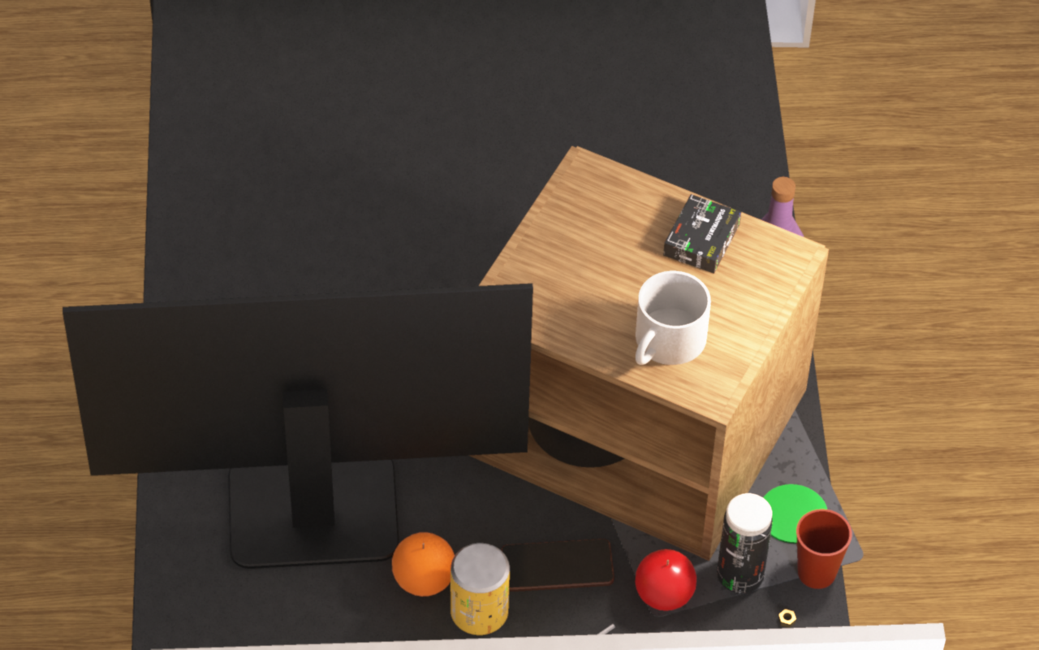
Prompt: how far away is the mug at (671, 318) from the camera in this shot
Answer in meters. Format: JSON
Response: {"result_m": 3.73}

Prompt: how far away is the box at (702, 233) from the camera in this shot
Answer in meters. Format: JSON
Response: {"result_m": 3.78}

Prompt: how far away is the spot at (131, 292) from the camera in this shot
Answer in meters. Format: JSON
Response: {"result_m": 5.24}

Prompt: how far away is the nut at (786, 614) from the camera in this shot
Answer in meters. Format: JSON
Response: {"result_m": 3.83}

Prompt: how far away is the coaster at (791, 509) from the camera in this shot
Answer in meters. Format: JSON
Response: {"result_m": 3.93}

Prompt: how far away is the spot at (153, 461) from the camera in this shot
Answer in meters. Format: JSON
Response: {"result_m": 3.79}

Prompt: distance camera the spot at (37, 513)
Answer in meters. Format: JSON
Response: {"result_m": 4.95}

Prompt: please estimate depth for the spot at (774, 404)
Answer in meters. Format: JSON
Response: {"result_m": 3.88}

